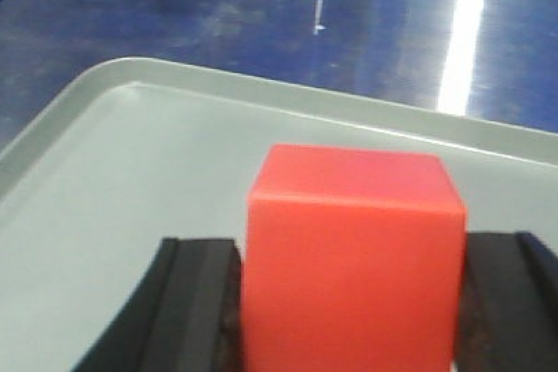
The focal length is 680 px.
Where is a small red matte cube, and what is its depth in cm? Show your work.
Location: (353, 272)
Endpoints: (245, 268), (459, 284)
Span in pixels = √((459 - 245)² + (284 - 268)²) = 215 px
Real span ≈ 3.2 cm
Distance = focal length · real span / span in pixels = 680 · 3.2 / 215 = 10.1 cm
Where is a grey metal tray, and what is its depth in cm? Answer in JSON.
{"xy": [148, 150], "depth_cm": 39.1}
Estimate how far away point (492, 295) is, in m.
0.097
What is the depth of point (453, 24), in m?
0.480
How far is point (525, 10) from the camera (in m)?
0.487
